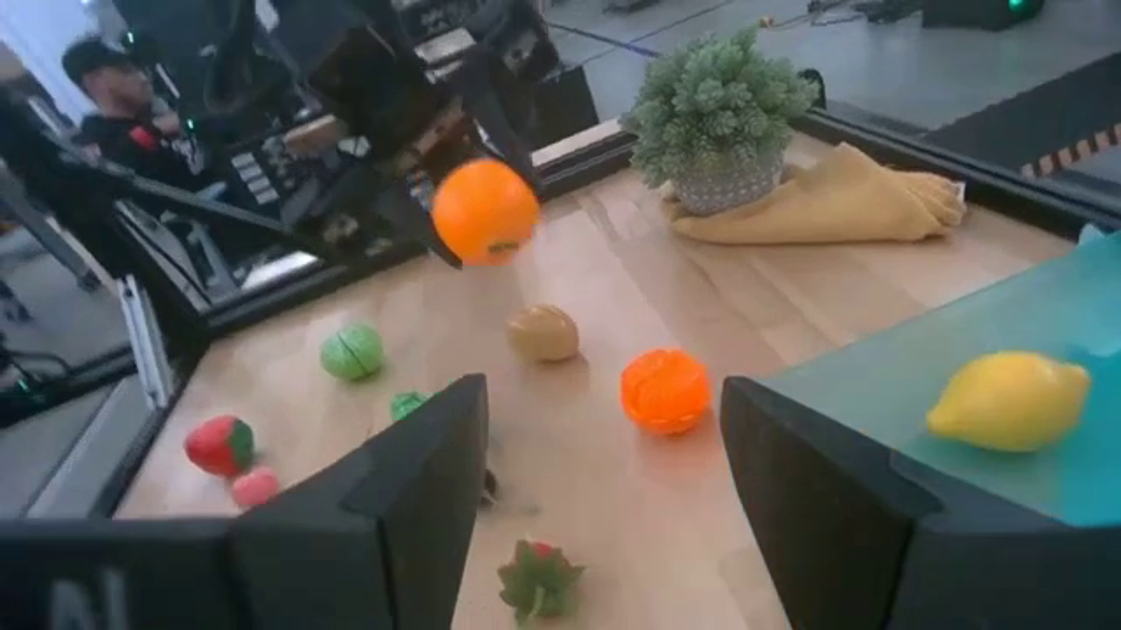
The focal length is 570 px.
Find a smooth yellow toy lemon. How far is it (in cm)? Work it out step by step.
Location: (1013, 394)
Opposite edges: (995, 449), (1021, 353)
Size in the image = sqrt((1021 - 995)^2 + (449 - 353)^2) = 99 px
Real size: about 4.4 cm
Depth = focal length * real size / size in the image = 570 * 4.4 / 99 = 25.3 cm
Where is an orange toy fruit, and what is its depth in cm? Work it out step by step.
Location: (484, 203)
Opposite edges: (448, 177), (519, 247)
Size in the image = sqrt((519 - 448)^2 + (247 - 177)^2) = 100 px
Real size: about 5.0 cm
Depth = focal length * real size / size in the image = 570 * 5.0 / 100 = 28.5 cm
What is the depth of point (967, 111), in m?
2.162
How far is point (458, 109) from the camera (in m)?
0.327
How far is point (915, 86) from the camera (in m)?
2.493
